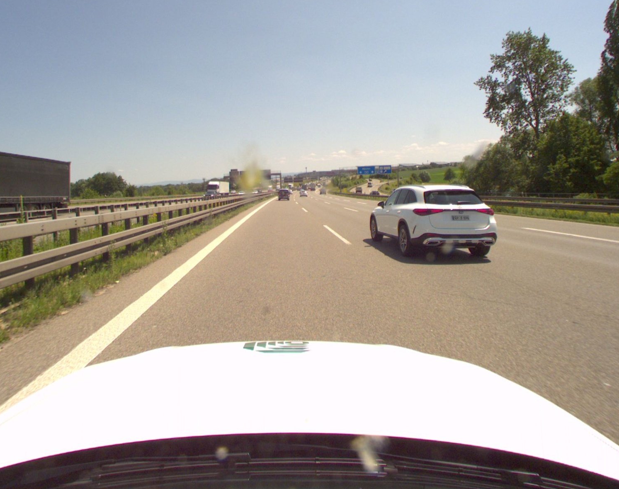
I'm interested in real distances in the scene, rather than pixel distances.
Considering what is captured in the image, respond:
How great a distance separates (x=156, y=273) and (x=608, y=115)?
72119mm

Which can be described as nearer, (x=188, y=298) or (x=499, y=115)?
(x=188, y=298)

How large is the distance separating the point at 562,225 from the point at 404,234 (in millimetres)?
12193

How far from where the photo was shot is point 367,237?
13.6m

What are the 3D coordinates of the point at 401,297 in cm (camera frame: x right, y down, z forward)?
(127, 71, 601)

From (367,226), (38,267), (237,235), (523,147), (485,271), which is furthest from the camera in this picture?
(523,147)

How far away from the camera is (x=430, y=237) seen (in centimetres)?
791

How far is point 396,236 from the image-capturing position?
1010 centimetres

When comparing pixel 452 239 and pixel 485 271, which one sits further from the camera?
pixel 485 271

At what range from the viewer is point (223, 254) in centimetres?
989

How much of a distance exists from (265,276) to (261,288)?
0.87 metres

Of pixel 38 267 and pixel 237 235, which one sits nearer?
pixel 38 267

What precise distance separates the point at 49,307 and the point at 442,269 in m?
6.61

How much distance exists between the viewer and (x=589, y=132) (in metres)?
53.5

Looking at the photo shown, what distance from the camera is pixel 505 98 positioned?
6660 cm

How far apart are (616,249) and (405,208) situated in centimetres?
566

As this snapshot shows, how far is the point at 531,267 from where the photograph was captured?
8422mm

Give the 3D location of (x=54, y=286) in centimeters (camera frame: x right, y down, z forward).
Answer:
(-387, 63, 586)

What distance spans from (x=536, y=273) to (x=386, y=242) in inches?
149

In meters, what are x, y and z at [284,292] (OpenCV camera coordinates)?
(-0.41, 0.71, 6.33)

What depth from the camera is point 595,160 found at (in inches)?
2068

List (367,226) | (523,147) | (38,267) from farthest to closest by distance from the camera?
(523,147), (367,226), (38,267)

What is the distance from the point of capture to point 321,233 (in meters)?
14.6
